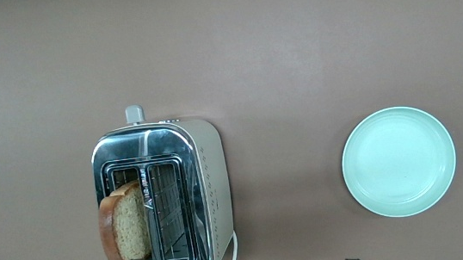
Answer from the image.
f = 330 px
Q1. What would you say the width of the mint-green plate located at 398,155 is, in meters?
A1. 0.199

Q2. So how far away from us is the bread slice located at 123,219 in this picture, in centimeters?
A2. 43.6

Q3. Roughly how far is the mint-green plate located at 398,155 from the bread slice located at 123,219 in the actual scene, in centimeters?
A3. 46.5

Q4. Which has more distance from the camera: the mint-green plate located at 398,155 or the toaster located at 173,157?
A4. mint-green plate

